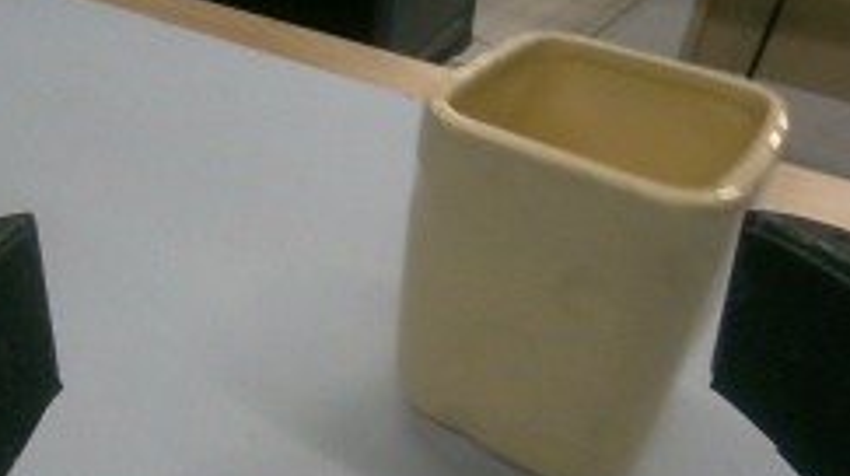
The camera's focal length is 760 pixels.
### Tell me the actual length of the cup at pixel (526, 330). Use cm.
13

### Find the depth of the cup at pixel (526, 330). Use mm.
205

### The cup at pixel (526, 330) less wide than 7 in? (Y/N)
Y.

